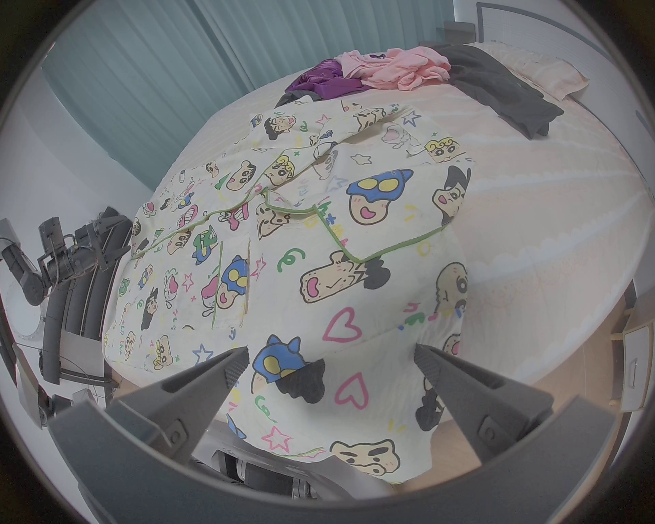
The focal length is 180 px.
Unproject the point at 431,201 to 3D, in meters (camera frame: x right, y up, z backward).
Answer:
(0.079, 0.046, -0.119)

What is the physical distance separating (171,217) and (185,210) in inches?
2.26

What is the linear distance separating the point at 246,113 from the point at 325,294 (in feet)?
2.276

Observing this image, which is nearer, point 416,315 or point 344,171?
point 416,315

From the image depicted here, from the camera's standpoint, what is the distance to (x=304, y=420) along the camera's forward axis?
89 millimetres

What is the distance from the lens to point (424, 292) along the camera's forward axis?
97mm

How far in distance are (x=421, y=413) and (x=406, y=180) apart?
0.157 m

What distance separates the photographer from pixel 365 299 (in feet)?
0.342

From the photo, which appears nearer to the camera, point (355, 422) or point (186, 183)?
point (355, 422)

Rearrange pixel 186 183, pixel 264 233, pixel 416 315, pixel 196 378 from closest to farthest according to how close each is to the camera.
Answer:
pixel 196 378, pixel 416 315, pixel 264 233, pixel 186 183

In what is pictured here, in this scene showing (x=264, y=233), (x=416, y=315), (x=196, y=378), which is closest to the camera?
(x=196, y=378)

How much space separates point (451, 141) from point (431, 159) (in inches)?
1.37

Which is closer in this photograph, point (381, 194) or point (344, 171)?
point (381, 194)

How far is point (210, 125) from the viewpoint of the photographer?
653 mm

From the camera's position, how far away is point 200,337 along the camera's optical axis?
0.439 ft

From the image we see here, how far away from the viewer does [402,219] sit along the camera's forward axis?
11.9cm

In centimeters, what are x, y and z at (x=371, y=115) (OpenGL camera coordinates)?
(5.5, 18.4, -17.8)

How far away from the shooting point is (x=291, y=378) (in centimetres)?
9.9

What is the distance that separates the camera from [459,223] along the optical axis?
0.116 m

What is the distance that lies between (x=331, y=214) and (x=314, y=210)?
16 millimetres

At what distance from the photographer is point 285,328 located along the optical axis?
11.2cm

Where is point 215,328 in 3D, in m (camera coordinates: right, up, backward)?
(-0.097, -0.057, -0.133)

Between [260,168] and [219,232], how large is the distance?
99mm
